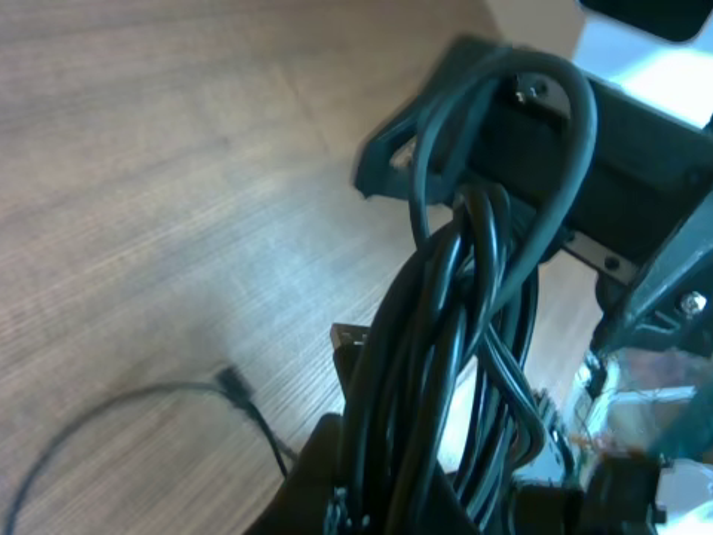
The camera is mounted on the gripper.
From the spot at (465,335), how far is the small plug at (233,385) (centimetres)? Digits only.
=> 27.7
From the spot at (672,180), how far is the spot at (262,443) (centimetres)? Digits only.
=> 29.2
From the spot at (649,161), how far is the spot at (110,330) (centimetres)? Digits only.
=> 29.0
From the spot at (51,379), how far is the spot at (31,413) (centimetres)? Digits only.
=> 1.9
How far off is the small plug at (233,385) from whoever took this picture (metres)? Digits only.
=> 0.335
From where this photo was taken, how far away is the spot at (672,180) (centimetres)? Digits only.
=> 14.7
